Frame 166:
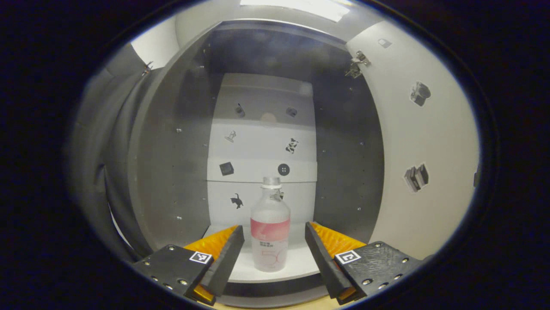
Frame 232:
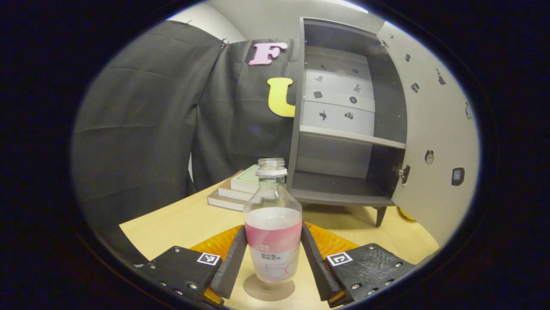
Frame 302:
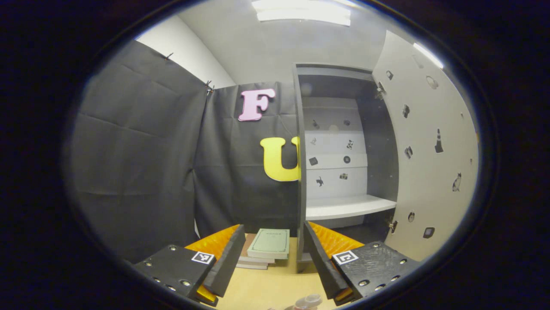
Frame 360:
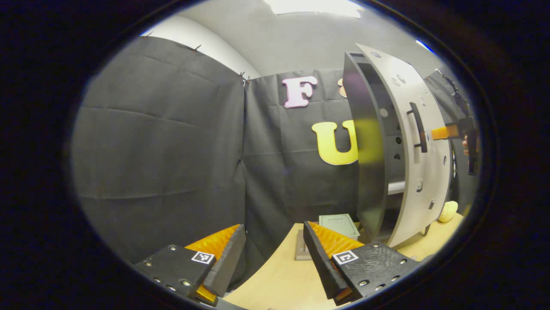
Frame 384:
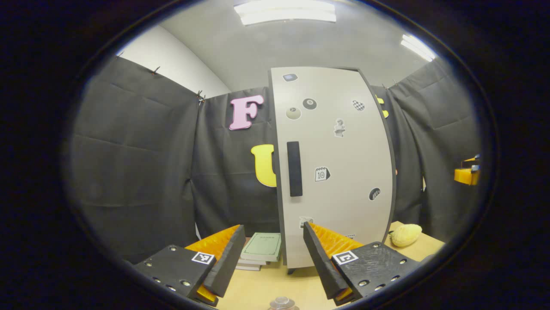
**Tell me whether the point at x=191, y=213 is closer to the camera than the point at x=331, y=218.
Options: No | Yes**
No

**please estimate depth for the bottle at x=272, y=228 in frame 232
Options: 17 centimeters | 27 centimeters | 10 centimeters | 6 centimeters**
10 centimeters

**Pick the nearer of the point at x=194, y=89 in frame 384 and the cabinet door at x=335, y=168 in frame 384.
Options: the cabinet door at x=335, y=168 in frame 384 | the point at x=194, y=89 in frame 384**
the cabinet door at x=335, y=168 in frame 384

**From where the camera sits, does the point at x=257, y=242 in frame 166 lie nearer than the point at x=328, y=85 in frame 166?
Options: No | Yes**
Yes

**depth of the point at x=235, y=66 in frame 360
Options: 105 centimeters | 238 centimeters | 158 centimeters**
158 centimeters

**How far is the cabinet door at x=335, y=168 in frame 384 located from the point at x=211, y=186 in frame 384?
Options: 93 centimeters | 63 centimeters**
93 centimeters

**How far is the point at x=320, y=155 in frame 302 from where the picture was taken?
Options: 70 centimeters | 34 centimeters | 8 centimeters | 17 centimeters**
70 centimeters

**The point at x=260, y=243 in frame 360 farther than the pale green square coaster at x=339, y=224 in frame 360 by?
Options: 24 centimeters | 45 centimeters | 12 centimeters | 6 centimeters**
45 centimeters

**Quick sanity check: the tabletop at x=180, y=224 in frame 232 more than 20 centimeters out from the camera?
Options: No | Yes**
Yes

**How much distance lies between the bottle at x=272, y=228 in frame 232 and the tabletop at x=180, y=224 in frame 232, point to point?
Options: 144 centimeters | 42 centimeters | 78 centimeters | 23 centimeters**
42 centimeters

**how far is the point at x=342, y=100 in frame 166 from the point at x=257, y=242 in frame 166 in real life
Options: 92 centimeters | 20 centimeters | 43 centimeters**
43 centimeters

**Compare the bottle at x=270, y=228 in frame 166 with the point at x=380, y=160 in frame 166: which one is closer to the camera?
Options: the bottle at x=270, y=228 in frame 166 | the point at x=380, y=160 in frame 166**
the bottle at x=270, y=228 in frame 166

